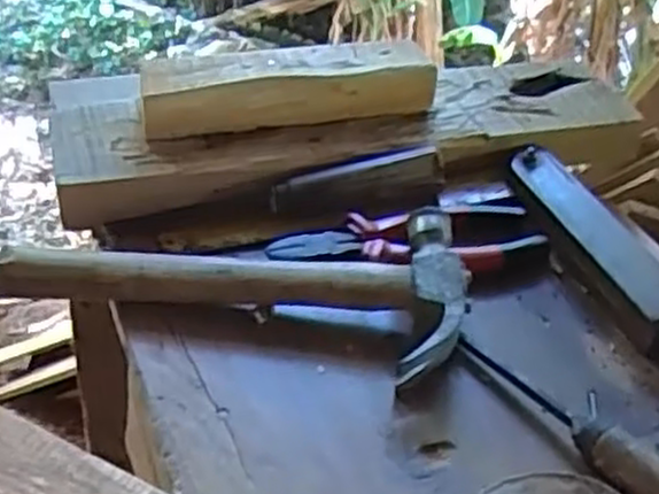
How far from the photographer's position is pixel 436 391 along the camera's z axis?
491 mm

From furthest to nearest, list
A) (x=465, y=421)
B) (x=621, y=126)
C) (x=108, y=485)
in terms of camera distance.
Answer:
(x=621, y=126)
(x=465, y=421)
(x=108, y=485)

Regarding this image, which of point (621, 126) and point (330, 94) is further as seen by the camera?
point (621, 126)

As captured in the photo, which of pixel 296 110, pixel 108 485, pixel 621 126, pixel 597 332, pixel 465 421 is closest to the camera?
pixel 108 485

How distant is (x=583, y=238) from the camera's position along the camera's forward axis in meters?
0.586

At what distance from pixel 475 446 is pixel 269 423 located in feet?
0.362

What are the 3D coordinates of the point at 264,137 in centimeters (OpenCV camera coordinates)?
(-4.6, -7.8, 61.2)

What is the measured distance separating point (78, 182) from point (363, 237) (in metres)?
0.189

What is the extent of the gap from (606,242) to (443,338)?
0.529 feet

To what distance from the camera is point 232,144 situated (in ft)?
1.967

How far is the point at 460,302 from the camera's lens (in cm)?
50.4

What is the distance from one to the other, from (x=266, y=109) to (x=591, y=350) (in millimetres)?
266

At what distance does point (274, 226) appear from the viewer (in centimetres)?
59.0

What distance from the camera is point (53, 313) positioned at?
203.7 cm

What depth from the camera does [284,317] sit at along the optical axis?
21.06 inches

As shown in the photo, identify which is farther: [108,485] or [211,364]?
[211,364]

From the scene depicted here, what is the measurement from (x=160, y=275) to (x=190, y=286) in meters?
0.020

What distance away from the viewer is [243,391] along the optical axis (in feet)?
1.593

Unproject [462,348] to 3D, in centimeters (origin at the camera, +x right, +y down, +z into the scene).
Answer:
(7.7, 5.9, 51.6)

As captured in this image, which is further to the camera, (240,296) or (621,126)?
(621,126)

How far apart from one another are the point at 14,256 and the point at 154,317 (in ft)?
0.305

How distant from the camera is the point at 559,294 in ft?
1.870

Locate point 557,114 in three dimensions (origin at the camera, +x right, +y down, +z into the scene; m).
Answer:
(0.178, -0.105, 0.683)
